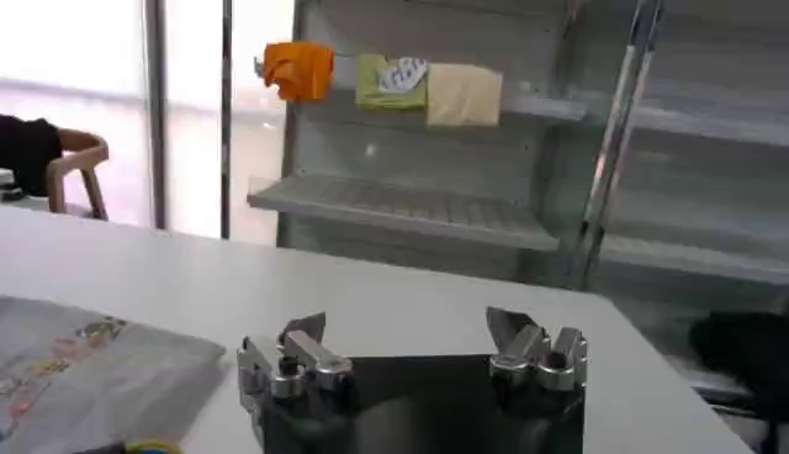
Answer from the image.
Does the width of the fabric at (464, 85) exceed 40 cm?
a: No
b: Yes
a
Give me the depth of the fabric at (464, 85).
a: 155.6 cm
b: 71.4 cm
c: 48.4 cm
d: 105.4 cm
d
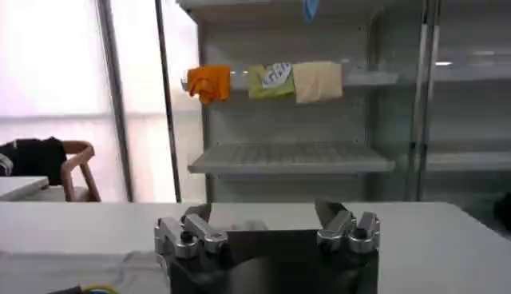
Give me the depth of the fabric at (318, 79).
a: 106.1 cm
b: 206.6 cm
a
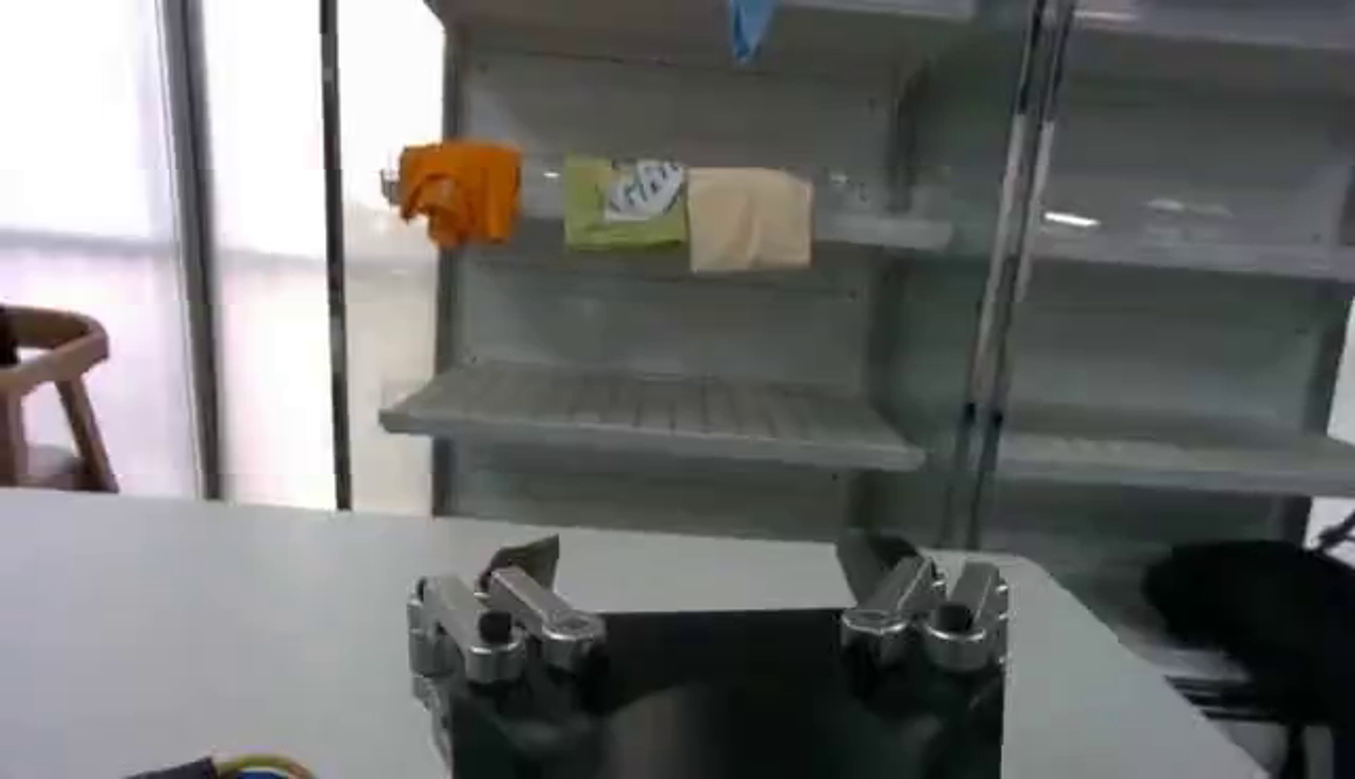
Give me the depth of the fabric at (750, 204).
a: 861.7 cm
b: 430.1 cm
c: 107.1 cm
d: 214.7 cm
c
